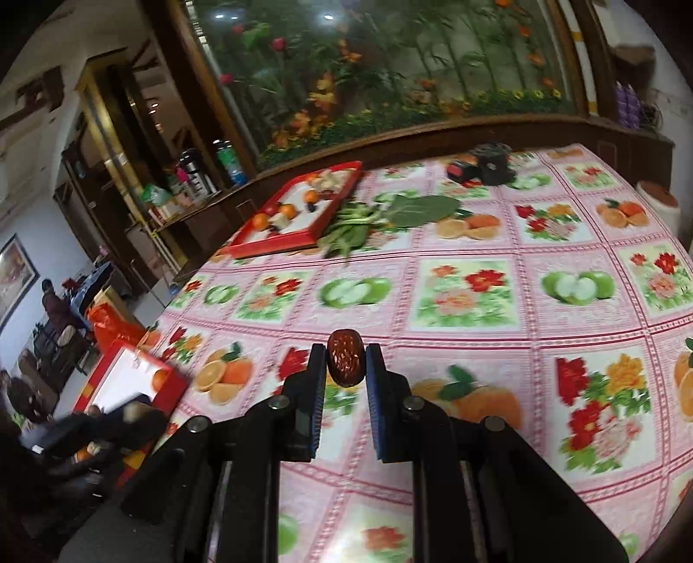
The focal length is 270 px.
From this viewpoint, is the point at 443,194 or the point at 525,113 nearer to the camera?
the point at 443,194

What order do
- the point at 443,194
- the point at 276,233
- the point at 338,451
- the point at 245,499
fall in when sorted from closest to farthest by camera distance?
the point at 245,499, the point at 338,451, the point at 443,194, the point at 276,233

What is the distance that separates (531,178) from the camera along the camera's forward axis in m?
0.342

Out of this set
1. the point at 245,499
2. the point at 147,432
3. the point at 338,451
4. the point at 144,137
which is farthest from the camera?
the point at 144,137

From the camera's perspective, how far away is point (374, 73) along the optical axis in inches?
36.38

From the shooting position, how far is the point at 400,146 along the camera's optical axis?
106.0 centimetres

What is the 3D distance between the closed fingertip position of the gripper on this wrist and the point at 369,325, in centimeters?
12.2

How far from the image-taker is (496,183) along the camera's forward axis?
0.365 meters

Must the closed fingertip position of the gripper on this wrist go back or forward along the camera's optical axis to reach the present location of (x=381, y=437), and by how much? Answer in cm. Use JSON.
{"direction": "back", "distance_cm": 6.1}

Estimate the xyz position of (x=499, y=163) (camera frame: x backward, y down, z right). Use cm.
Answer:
(-34.0, -19.6, 24.9)

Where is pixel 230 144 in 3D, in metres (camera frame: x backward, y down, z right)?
(-1.270, -0.804, -0.645)

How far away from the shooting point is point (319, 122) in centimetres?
114.1

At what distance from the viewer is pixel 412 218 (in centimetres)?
36.4

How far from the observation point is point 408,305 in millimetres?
250

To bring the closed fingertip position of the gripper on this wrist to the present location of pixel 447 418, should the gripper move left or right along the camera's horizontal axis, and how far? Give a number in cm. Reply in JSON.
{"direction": "right", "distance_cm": 3.0}

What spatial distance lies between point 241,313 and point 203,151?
58.78 inches

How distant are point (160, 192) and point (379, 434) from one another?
7.193 ft

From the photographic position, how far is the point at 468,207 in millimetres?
344

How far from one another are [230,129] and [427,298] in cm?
148.9

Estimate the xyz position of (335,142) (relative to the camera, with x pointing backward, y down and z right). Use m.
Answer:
(-1.189, -0.712, -0.041)

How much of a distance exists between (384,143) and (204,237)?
1.292 meters

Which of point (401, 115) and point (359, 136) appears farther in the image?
point (359, 136)

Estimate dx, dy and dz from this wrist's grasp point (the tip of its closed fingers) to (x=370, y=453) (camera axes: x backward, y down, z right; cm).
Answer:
(-2.9, 7.9, 1.7)

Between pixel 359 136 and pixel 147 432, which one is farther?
pixel 359 136

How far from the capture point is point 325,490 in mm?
144

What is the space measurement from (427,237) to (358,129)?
106.7 centimetres

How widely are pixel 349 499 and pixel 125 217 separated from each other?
6012 millimetres
